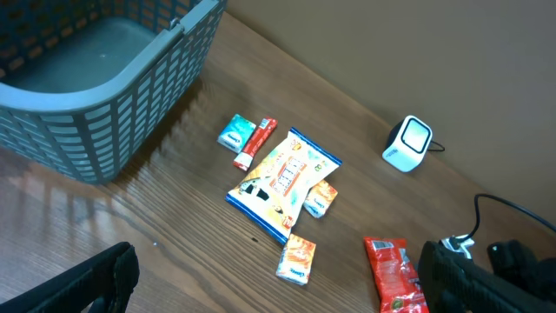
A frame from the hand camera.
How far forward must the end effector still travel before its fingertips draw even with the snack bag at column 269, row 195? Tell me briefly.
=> 0.381 m forward.
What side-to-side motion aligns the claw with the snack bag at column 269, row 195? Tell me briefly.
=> From here, 0.016 m to the left.
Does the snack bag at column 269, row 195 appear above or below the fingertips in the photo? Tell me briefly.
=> In the photo, the snack bag at column 269, row 195 is above the fingertips.
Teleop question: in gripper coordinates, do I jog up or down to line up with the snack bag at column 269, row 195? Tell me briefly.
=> Move down.
